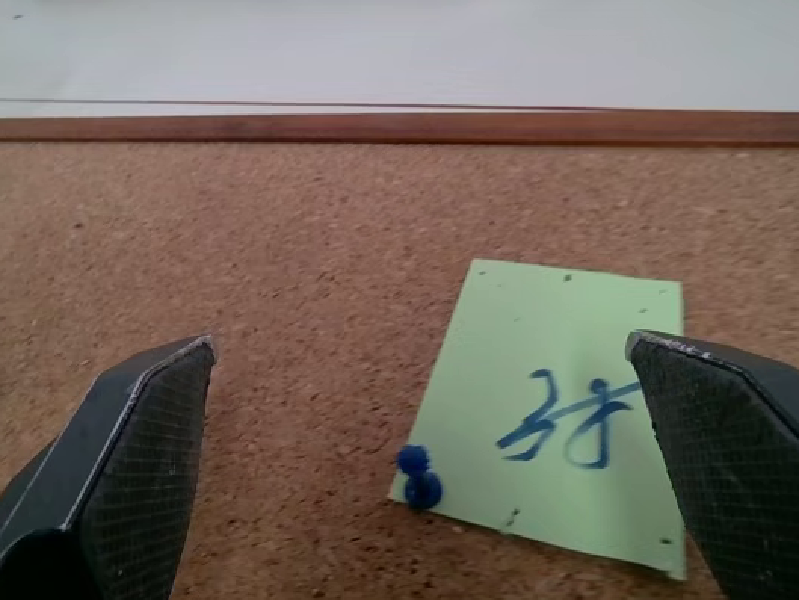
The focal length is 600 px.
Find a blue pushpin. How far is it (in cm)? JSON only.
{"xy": [423, 488], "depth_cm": 11.4}
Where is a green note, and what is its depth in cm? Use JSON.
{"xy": [533, 331], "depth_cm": 14.1}
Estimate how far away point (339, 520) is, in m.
0.116
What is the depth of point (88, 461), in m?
0.064
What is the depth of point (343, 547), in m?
0.112
